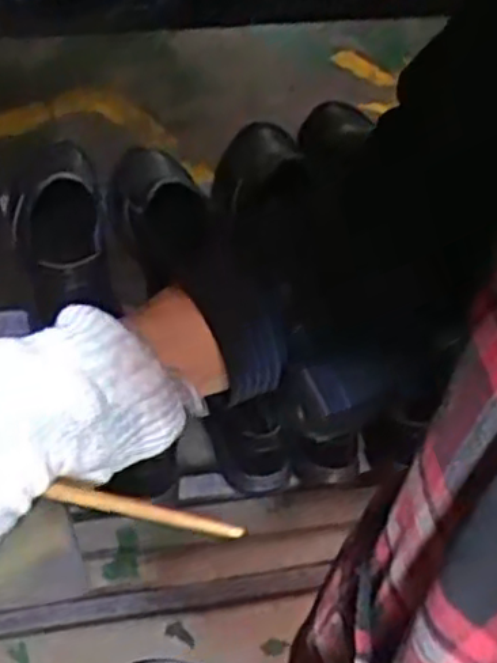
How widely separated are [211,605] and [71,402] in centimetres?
111.1

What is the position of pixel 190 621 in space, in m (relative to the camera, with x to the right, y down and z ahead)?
(-0.096, 0.479, 1.355)

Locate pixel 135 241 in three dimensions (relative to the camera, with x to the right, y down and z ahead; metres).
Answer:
(-0.108, -0.085, 0.785)

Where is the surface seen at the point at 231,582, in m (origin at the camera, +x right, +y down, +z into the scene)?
(-0.028, 0.402, 1.325)

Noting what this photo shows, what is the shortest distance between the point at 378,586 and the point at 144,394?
142 millimetres

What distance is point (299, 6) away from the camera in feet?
1.93

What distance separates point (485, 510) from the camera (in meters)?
0.27

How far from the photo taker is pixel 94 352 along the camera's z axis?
0.31 m

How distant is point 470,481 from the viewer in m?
0.29

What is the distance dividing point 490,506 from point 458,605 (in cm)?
3.9

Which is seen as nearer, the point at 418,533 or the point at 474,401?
the point at 474,401

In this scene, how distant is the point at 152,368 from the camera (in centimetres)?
31.6

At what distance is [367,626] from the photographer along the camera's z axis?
0.37 m

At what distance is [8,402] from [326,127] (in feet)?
2.26

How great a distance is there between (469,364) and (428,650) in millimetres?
99

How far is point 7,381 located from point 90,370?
0.107 ft

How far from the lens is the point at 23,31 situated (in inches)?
21.52

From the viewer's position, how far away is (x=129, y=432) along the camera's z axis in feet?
1.03

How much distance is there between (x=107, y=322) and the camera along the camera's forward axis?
0.32 m
